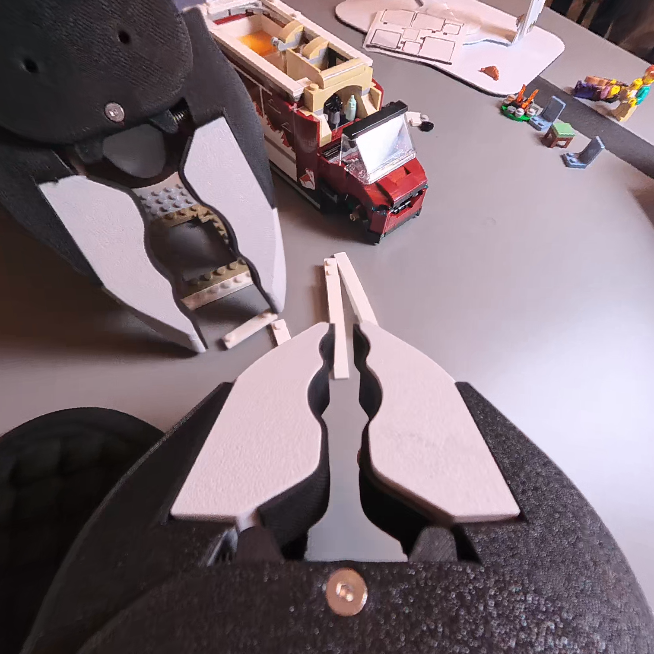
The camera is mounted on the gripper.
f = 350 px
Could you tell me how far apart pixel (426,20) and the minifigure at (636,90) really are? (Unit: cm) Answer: 21.8 centimeters.
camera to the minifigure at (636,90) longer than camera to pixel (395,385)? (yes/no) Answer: Yes.
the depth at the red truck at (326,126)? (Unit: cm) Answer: 21.8 centimeters.
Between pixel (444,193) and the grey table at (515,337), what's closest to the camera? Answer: The grey table at (515,337).
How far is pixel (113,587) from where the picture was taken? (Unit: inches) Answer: 2.1 inches.
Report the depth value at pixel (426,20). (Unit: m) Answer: 0.386 meters.
